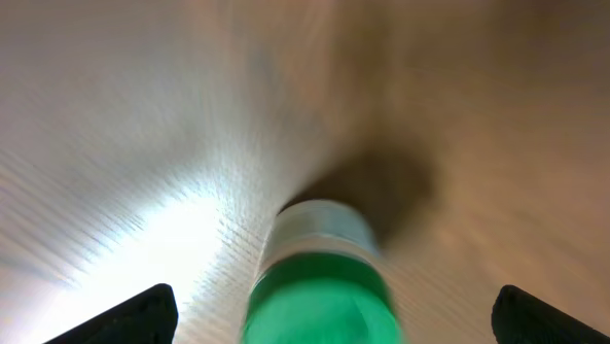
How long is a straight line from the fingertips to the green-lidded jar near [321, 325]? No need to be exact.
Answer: The distance separating the green-lidded jar near [321, 325] from the fingertips is 3 cm.
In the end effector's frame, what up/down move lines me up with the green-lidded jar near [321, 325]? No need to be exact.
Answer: The gripper's vertical error to the green-lidded jar near [321, 325], expressed in its own frame, is 3 cm down.
